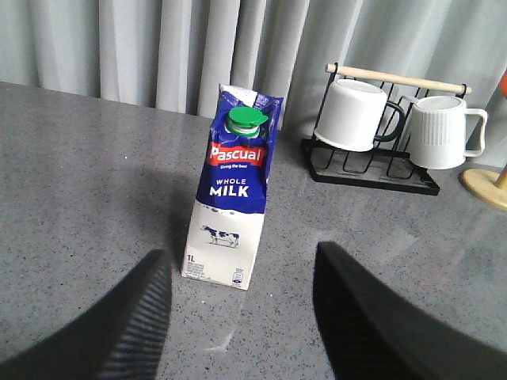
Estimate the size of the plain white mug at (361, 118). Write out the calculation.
Real size ≈ 13.0 cm
Edges: (322, 105), (400, 132)
Size in pixels = sqrt((400 - 322)^2 + (132 - 105)^2) = 83 px
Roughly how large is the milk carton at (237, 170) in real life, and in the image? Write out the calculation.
Real size ≈ 20.5 cm
Edges: (214, 282), (254, 92)
Size in pixels = sqrt((254 - 214)^2 + (282 - 92)^2) = 194 px
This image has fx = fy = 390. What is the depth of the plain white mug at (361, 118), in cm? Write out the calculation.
Depth = focal length * real size / size in pixels = 390 * 13.0 / 83 = 61.1 cm
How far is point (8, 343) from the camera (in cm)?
32.9
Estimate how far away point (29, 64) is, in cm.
74.8
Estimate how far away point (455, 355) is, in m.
0.07
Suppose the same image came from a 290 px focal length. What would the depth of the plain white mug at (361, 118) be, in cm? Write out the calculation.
Depth = focal length * real size / size in pixels = 290 * 13.0 / 83 = 45.4 cm
